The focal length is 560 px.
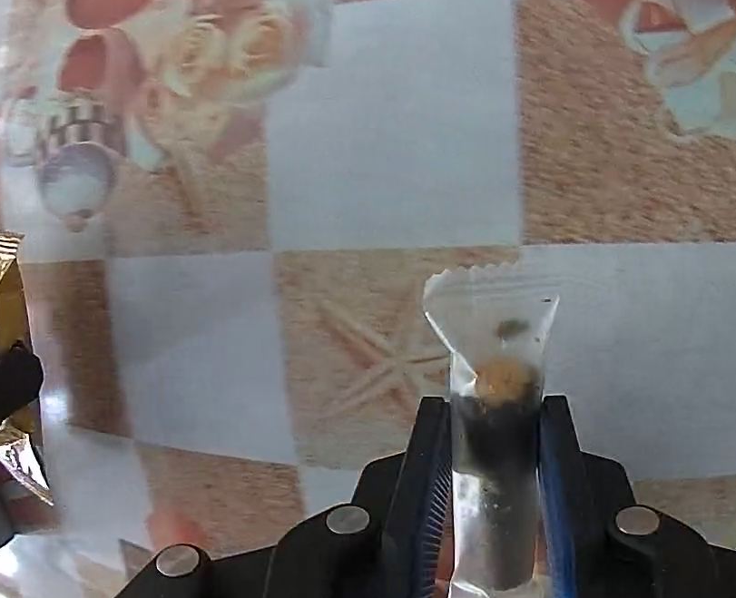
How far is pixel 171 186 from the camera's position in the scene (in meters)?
0.177

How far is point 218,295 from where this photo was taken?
0.178m

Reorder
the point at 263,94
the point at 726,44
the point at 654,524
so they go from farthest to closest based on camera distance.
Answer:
the point at 263,94
the point at 726,44
the point at 654,524

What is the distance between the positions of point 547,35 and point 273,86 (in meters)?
0.081

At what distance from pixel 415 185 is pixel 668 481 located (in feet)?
0.373

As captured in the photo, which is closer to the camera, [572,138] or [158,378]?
[572,138]

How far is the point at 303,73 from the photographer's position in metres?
0.155

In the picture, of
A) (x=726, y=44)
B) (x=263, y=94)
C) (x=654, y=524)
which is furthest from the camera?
(x=263, y=94)

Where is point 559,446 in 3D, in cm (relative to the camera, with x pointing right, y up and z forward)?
(3.2, -2.6, 9.1)

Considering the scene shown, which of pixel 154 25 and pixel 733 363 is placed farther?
pixel 154 25

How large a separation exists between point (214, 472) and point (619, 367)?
143 mm

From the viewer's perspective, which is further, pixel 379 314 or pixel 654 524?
pixel 379 314

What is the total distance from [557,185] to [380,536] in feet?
0.333

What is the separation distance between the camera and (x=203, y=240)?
6.94 inches

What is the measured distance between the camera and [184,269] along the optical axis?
181 millimetres

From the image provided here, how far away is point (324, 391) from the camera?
0.563ft

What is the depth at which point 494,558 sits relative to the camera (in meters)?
0.116

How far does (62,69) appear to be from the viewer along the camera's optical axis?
0.616 ft

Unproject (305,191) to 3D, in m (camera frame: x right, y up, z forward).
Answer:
(-0.019, 0.031, 0.161)

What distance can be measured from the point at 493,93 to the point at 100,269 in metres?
0.152

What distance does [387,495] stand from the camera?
8.5 cm

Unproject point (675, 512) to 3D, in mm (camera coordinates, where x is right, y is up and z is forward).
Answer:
(89, -67, 142)

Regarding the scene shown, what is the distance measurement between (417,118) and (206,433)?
0.128 meters
